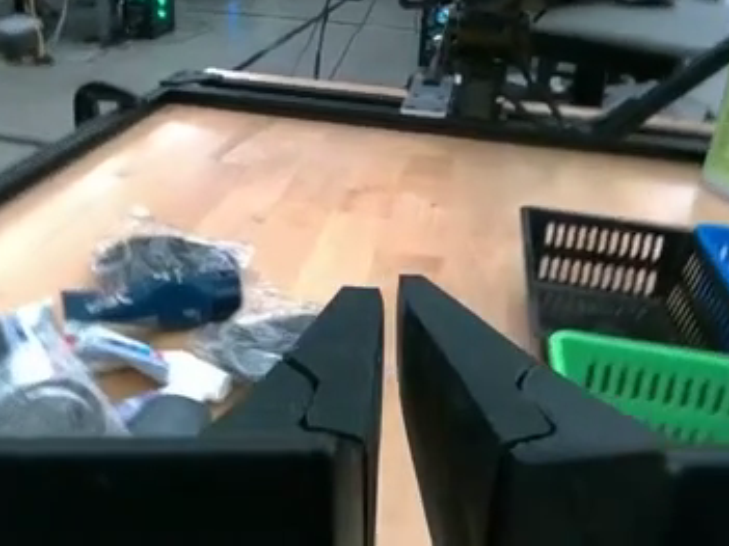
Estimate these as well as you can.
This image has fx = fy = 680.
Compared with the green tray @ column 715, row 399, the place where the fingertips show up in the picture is higher.
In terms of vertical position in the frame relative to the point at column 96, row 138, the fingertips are further down.
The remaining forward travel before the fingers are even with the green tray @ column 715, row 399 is 15 centimeters.
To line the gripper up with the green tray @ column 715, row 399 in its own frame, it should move 17 centimeters right and 14 centimeters down.
